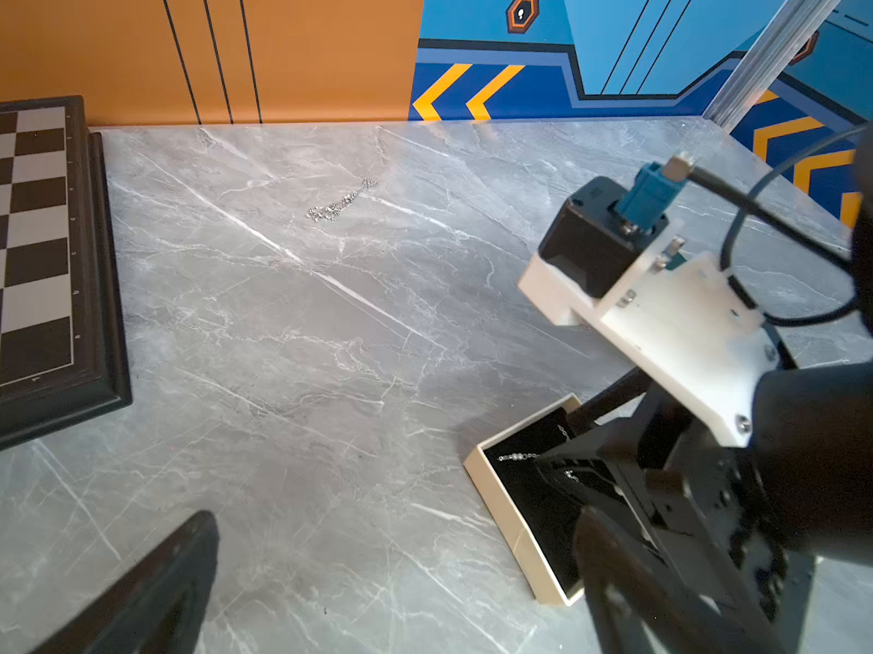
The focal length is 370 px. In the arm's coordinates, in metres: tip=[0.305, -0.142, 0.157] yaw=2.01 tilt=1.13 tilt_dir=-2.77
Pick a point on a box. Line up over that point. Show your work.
Box: pixel (510, 538)
Spot straight below the gripper: (361, 578)
Gap right in the picture ~ 0.086 m
Gap up in the picture ~ 0.019 m
Picture right, in the arm's axes = (cos(yaw), sin(yaw)) = (cos(2.01), sin(2.01)) = (-0.425, 0.905)
Picture up, in the arm's axes = (-sin(yaw), cos(yaw)) = (-0.905, -0.425)
Move = gap right * picture right + gap up * picture up = 0.086 * (-0.425, 0.905) + 0.019 * (-0.905, -0.425) = (-0.054, 0.070) m
Target = tip + move = (0.305, -0.142) + (-0.054, 0.070) = (0.251, -0.072) m
Length of the move = sqrt((-0.054)**2 + 0.070**2) = 0.088 m
Lined up already (within 0.02 m)? 0.088 >= 0.02, so no
